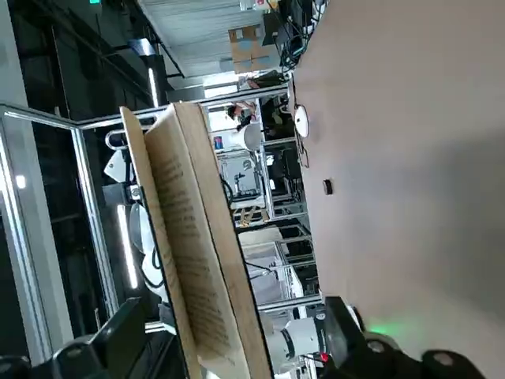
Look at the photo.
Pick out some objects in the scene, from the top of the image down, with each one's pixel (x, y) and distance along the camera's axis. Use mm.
white round disc: [301, 118], 1321 mm
white bucket: [249, 137], 1236 mm

